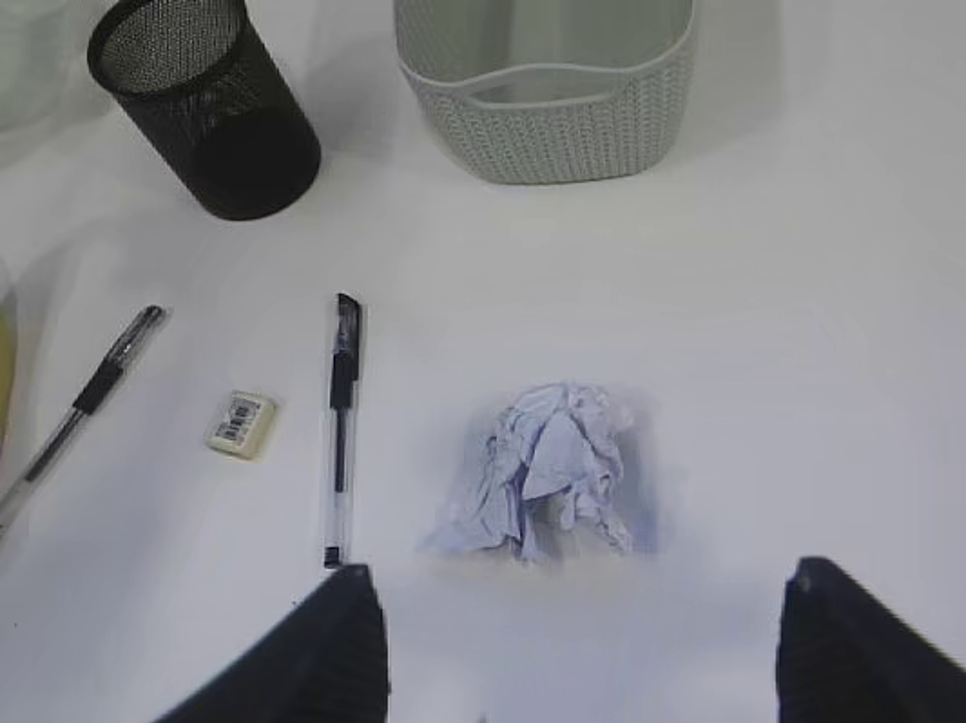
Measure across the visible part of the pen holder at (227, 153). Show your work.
Physical size ≈ 7.8 cm
Edge pixels: (154, 146), (266, 51)
Apparent size = √((266 − 154)² + (146 − 51)²) = 147 px
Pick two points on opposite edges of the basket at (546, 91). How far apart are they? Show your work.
Physical size ≈ 13.3 cm
Edge pixels: (415, 92), (685, 92)
Apparent size = 685 − 415 = 270 px
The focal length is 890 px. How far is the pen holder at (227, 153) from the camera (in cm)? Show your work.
Depth = focal length × physical size / apparent size = 890 × 7.8 / 147 = 47.2 cm
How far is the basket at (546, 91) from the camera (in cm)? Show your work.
Depth = focal length × physical size / apparent size = 890 × 13.3 / 270 = 43.8 cm
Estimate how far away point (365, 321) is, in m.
0.482
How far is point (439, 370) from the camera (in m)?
0.463
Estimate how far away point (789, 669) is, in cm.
11.4
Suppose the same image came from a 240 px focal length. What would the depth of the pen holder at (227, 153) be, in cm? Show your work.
Depth = focal length × physical size / apparent size = 240 × 7.8 / 147 = 12.7 cm
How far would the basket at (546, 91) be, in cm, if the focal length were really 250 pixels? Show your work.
Depth = focal length × physical size / apparent size = 250 × 13.3 / 270 = 12.3 cm
